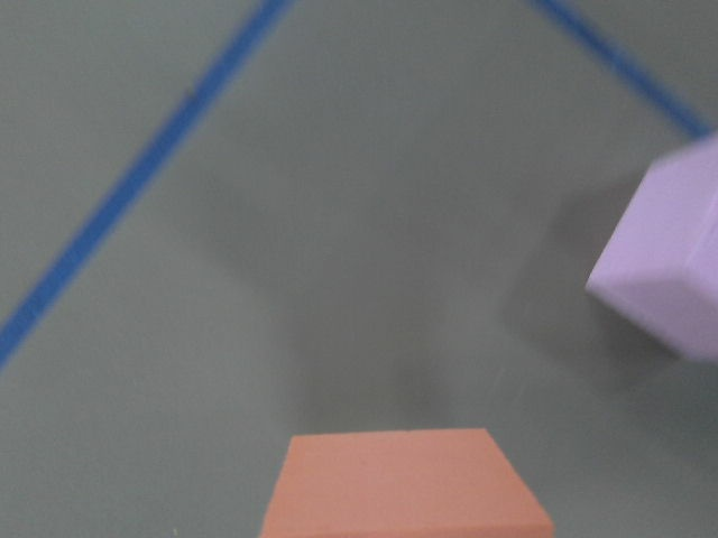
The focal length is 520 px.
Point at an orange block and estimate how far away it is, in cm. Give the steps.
Position in the image: (487, 498)
Opposite edges: (277, 483), (523, 483)
Size in pixels = 523 - 277 = 246 px
True size ≈ 6.1 cm
Distance from the camera = focal length * true size / size in pixels = 520 * 6.1 / 246 = 12.9 cm
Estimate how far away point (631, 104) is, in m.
0.254
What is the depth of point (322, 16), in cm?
23.7
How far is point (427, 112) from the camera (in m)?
0.241
